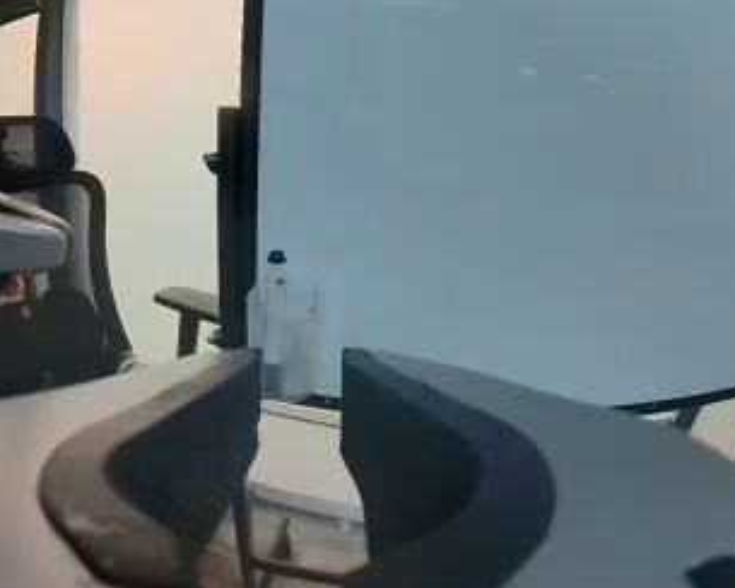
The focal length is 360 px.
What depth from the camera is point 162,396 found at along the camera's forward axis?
0.253 ft

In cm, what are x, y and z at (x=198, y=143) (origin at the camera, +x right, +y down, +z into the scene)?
(-55.0, -47.3, 102.7)

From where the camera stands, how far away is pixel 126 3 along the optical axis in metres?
0.834

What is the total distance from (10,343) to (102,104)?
950 mm

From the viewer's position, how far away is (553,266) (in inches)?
13.70

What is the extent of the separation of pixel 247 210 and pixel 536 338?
12.65 inches

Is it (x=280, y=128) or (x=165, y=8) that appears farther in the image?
(x=165, y=8)

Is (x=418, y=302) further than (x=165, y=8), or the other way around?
(x=165, y=8)

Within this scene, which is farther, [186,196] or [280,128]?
[186,196]

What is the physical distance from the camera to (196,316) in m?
0.799

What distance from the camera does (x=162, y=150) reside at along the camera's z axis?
3.462 feet

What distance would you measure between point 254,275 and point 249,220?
6.0 cm

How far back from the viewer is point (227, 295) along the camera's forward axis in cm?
37.1

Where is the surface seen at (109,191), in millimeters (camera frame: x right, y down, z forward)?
(-992, -344, 1149)

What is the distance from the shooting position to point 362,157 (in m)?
0.310

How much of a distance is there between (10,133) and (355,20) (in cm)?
84.8

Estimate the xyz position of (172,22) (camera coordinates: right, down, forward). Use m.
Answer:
(-0.642, -0.873, 0.862)

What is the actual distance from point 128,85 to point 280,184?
1.173 meters

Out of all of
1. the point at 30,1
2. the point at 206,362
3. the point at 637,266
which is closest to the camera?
the point at 206,362

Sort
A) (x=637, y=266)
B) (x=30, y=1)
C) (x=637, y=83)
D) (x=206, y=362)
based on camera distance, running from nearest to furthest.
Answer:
(x=206, y=362) → (x=637, y=83) → (x=637, y=266) → (x=30, y=1)

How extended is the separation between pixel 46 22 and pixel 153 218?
0.925 meters

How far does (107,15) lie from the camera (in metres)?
0.855

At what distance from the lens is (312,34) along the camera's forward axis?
0.262 meters
